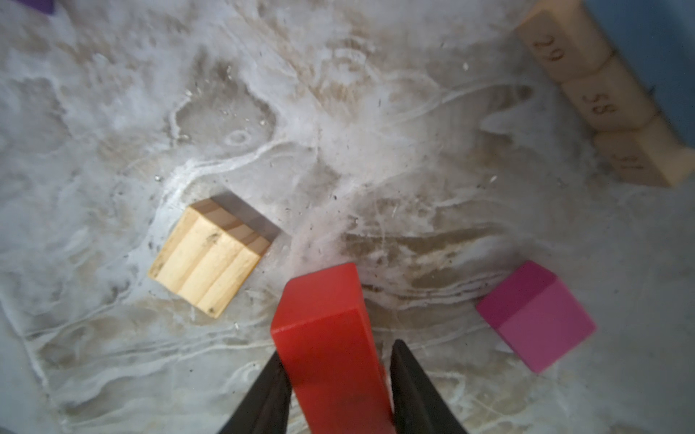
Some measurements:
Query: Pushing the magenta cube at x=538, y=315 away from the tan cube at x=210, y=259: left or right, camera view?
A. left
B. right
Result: B
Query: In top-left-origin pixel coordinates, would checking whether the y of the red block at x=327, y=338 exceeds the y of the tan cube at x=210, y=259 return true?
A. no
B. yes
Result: B
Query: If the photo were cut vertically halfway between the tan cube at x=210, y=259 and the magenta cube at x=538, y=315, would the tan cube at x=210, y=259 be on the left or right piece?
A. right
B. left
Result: B
